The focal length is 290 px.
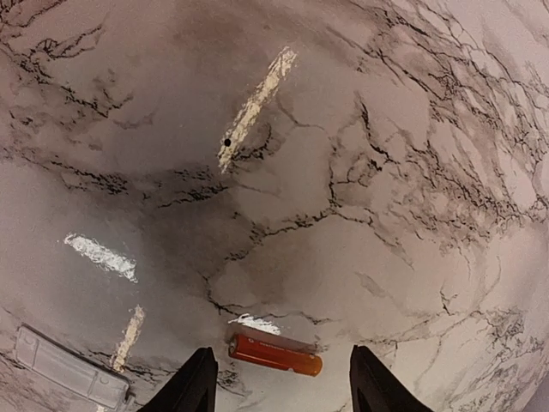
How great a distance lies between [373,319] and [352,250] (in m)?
0.042

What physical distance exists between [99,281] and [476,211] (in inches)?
7.53

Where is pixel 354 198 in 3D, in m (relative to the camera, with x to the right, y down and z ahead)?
(0.031, -0.006, 0.117)

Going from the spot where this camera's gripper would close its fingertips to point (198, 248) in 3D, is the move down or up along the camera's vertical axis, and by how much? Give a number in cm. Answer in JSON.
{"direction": "up", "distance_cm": 4.0}

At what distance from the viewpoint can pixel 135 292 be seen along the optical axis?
9.8 centimetres

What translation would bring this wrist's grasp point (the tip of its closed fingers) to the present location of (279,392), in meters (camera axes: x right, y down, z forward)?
(-0.001, 0.037, 0.032)

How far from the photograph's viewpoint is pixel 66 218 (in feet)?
0.281

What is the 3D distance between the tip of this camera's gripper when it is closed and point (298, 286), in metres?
0.033

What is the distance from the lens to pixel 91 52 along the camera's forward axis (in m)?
0.078

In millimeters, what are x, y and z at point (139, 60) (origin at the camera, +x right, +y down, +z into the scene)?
(-49, -53, 84)

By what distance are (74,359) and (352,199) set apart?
0.140 metres

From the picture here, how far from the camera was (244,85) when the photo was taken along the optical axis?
9.6 cm

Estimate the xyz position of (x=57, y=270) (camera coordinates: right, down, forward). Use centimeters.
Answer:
(-8.5, 2.2, 8.7)

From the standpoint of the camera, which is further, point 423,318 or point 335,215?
point 423,318

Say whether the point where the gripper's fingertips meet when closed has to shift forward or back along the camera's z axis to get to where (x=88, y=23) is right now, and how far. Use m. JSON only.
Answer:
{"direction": "back", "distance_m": 0.019}

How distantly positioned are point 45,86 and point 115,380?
12.4cm

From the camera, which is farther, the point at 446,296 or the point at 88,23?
the point at 446,296

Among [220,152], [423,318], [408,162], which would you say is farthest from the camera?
[423,318]

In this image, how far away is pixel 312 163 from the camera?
0.109 m

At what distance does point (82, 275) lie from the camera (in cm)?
9.1

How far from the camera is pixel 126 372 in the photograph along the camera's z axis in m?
0.102

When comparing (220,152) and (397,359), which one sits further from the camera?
(397,359)

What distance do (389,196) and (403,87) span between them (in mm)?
50

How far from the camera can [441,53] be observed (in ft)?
0.386

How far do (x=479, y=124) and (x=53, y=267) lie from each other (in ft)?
0.715

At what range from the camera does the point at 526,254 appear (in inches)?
6.87

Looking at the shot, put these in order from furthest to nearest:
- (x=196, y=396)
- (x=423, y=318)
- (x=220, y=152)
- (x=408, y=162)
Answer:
(x=423, y=318) → (x=408, y=162) → (x=220, y=152) → (x=196, y=396)
